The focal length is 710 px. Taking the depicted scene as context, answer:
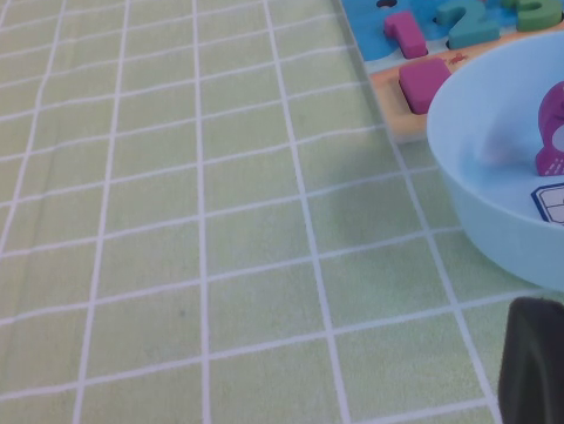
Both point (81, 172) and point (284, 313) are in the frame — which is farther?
point (81, 172)

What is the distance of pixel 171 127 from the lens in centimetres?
44.0

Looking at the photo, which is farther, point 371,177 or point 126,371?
point 371,177

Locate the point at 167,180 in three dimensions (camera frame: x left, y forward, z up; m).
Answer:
(0.065, 0.402, 0.018)

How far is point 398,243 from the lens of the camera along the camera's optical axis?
0.331 m

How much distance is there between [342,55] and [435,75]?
82 mm

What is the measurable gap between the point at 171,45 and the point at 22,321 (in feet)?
0.809

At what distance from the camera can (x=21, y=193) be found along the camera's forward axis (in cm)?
42.2

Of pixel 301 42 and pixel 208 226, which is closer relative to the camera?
pixel 208 226

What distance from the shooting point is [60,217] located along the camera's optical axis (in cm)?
39.8

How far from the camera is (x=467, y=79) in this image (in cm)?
33.7

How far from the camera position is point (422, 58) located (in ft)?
1.386

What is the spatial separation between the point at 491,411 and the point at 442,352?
0.100ft

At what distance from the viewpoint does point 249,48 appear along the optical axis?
492 millimetres

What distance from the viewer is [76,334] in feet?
1.089

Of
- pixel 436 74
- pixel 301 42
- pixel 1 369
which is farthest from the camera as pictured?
pixel 301 42

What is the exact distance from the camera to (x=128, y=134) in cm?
44.3

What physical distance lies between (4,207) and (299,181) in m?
0.173

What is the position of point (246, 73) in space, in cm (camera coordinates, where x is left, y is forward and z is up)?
(2.3, 46.7, 9.1)

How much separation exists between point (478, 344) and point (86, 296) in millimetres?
185

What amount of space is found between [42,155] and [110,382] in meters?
0.190

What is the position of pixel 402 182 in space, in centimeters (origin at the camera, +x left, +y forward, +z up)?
(-6.1, 36.1, 1.5)

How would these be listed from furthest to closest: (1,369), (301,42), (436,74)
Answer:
(301,42) → (436,74) → (1,369)
